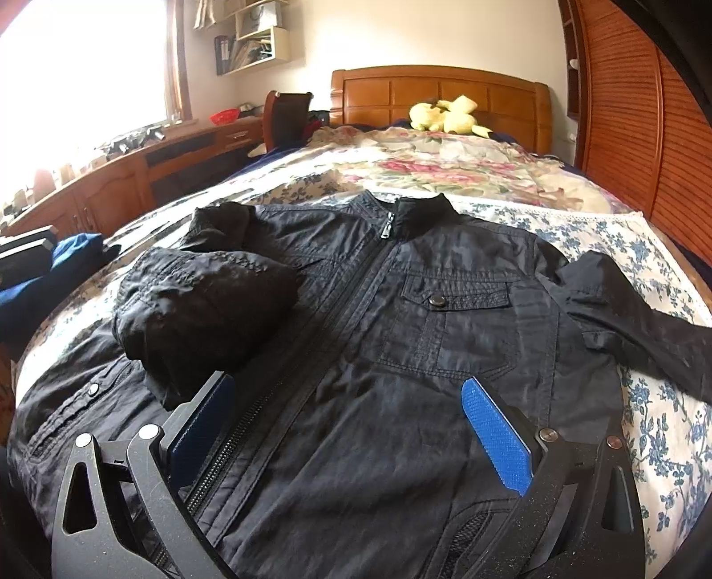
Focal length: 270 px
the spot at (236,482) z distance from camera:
11.9 centimeters
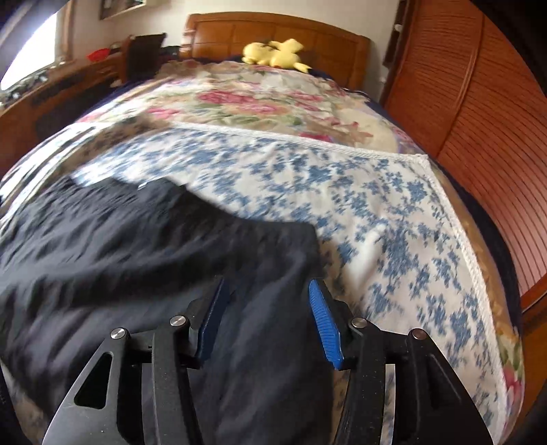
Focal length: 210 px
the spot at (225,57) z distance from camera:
118.3 centimeters
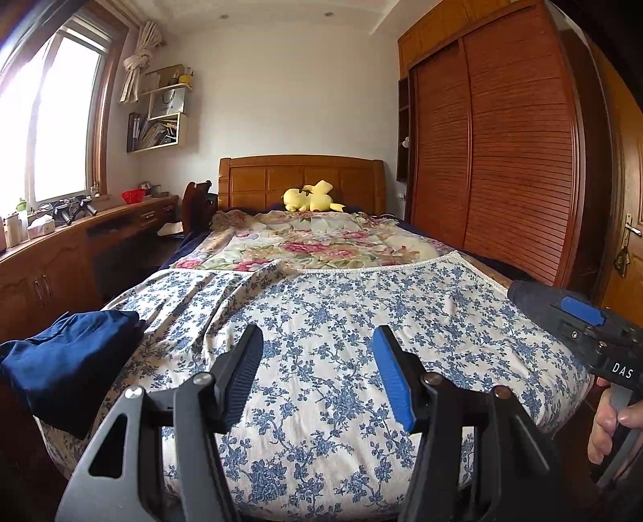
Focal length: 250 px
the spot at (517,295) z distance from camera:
54.3 centimeters
